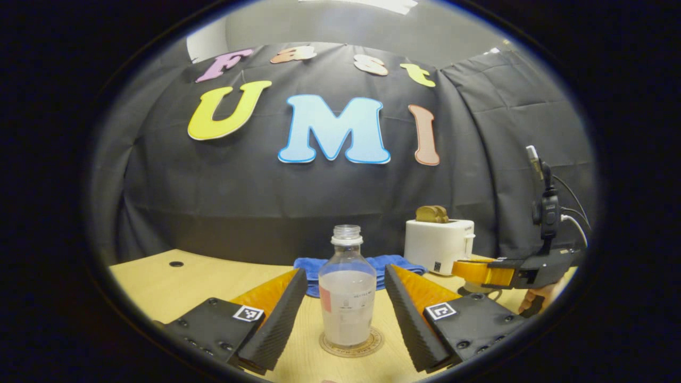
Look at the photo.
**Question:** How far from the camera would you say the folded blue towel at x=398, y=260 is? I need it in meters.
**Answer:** 0.450 m

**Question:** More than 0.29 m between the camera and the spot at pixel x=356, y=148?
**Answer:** yes

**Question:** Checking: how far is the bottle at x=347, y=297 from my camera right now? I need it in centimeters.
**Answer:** 15.0 cm

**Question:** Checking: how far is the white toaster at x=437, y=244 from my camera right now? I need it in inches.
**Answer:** 14.8 in

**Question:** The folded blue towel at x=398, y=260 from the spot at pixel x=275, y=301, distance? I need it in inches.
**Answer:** 17.8 in

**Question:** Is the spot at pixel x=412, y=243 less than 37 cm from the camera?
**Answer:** no

